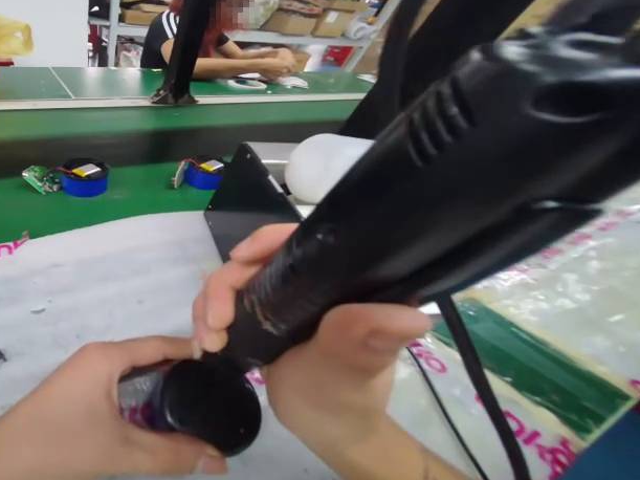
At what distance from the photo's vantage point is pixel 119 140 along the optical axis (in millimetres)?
565

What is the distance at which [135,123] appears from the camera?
583 millimetres

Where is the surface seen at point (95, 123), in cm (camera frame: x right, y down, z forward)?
(-40.4, -29.9, 52.4)

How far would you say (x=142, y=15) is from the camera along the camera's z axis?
50.17 inches

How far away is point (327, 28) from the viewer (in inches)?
91.98

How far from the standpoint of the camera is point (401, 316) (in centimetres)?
10.7

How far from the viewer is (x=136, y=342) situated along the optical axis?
191mm

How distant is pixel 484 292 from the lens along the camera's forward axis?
0.510 meters

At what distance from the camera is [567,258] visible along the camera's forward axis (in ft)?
2.056

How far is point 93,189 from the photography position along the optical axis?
1.107 ft

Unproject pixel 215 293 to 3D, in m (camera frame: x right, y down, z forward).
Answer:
(-0.041, 0.033, 0.151)
